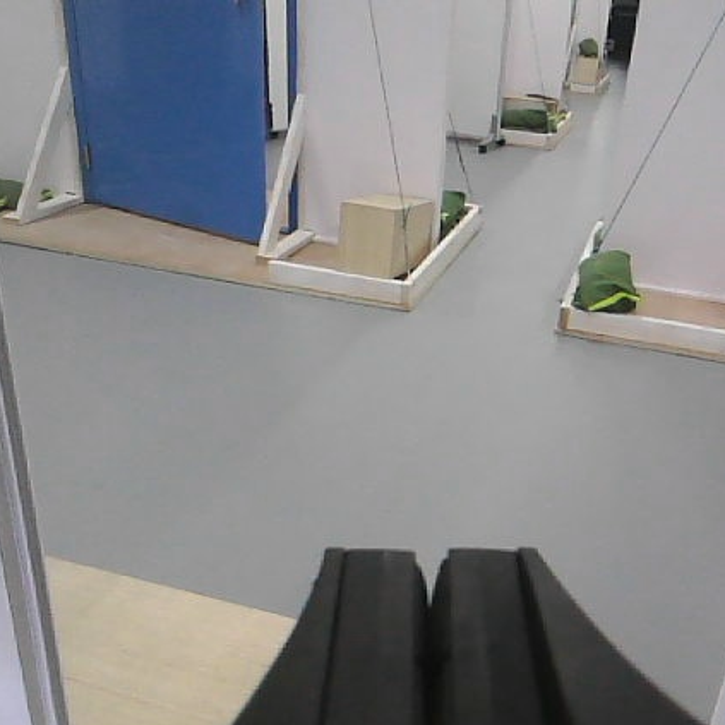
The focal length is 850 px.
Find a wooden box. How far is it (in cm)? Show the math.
Pixel: (372, 239)
Edge pixels: (388, 196), (388, 276)
Size in the image = 276 - 196 = 80 px
Physical size ~ 28.9 cm
Distance from the camera = focal length * physical size / size in the image = 850 * 28.9 / 80 = 307.1 cm
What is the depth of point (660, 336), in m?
2.791
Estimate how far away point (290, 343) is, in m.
2.610
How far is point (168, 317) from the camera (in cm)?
273.2
